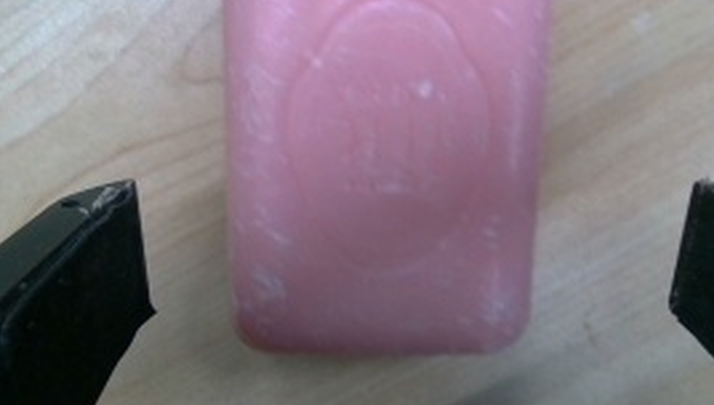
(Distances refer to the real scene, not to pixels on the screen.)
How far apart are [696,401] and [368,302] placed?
0.090m

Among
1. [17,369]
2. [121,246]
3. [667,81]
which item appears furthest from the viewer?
[667,81]

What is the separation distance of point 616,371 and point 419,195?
74mm

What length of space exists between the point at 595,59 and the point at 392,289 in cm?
6.5

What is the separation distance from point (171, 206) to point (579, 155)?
8.6cm

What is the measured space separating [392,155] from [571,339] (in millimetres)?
69

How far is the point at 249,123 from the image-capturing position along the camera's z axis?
0.295 feet

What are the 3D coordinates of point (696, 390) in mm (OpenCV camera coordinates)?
(77, 43, 132)

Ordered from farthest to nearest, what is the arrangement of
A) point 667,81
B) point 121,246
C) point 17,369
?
1. point 667,81
2. point 121,246
3. point 17,369

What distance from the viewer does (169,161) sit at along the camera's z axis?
119 mm

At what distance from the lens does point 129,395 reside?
5.08 inches

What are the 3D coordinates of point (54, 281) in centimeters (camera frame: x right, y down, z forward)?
(-3.6, 0.9, 6.7)

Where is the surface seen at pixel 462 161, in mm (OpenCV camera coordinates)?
(16, -7, 91)

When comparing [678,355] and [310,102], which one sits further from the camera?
[678,355]

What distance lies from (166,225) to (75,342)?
0.052 metres

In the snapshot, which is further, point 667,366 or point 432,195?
point 667,366

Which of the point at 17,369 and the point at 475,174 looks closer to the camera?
the point at 17,369

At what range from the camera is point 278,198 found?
0.092 m

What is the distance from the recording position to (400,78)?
89mm

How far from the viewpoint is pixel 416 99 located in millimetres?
89

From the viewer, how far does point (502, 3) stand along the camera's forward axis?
87mm

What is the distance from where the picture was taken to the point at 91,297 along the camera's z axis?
0.248 ft

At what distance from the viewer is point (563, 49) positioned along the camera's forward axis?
11.8cm
